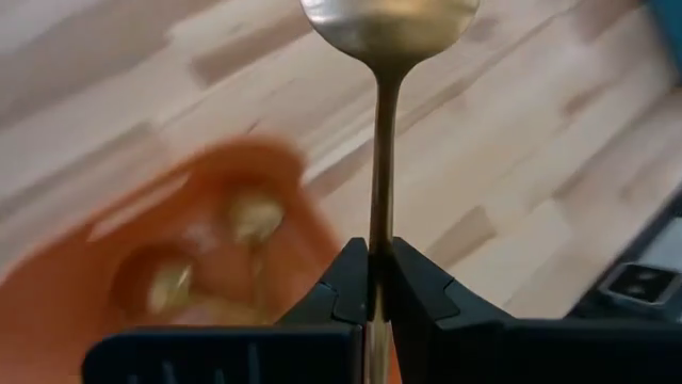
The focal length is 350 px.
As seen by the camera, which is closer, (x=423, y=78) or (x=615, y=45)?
(x=423, y=78)

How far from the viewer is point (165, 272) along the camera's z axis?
0.696ft

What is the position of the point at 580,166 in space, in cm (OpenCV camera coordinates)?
(25.1, -3.0, 36.2)

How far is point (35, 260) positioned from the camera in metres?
0.19

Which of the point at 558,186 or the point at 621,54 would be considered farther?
the point at 621,54

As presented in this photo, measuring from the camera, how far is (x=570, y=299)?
34.3 centimetres

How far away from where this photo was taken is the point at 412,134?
0.29 metres

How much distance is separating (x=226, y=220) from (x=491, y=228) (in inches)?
9.00

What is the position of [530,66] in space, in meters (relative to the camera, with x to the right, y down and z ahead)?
(0.190, -0.130, 0.348)

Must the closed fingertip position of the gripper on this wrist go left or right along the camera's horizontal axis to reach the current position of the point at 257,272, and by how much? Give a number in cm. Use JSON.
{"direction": "left", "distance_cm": 6.8}

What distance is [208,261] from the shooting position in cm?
22.2

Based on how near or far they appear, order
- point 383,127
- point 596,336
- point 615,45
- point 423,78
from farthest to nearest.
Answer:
point 615,45
point 423,78
point 383,127
point 596,336

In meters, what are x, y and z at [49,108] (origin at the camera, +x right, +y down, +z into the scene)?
(-0.170, -0.050, 0.198)

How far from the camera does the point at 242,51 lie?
0.795ft

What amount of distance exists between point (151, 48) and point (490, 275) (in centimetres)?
31.7

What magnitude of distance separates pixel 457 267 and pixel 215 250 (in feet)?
0.64

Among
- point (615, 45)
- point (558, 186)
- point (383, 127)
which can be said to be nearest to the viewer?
point (383, 127)

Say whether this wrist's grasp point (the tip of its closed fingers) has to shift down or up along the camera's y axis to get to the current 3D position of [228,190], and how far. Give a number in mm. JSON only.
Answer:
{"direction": "up", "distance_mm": 22}

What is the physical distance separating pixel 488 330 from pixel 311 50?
257 millimetres

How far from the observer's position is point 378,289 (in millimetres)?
91

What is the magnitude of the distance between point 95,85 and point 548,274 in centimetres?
39.8

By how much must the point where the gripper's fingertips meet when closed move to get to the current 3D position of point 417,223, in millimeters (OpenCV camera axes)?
(50, 4, 174)

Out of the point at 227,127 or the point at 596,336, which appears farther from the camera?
the point at 227,127

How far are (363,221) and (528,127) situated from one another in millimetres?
202

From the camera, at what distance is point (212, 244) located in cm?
22.4

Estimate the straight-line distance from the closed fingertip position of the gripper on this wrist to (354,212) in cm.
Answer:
15.4

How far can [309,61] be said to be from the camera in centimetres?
26.0
